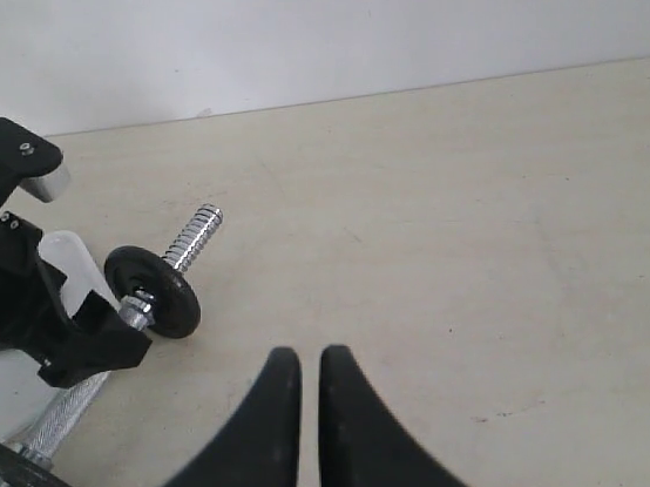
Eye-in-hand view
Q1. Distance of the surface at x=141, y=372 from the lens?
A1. Roughly 18.9 in.

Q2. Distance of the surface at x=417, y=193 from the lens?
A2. Roughly 21.7 in.

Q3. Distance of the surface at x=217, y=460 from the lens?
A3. Roughly 2.9 in.

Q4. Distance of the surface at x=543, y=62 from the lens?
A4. Roughly 24.5 in.

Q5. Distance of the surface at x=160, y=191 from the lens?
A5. Roughly 24.4 in.

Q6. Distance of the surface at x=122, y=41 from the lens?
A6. Roughly 24.4 in.

